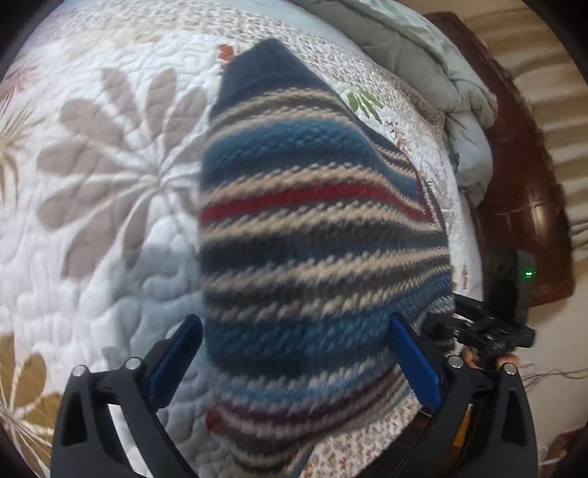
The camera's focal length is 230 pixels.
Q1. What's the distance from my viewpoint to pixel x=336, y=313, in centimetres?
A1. 8.2 centimetres

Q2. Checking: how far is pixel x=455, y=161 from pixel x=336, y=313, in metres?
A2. 0.738 metres

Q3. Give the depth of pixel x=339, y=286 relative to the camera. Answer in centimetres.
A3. 8.4 centimetres

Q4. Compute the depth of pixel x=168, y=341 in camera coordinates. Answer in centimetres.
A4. 7.9 centimetres

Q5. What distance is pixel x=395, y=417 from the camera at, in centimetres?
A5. 23.2 centimetres

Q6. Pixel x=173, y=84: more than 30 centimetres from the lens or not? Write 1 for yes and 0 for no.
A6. 0

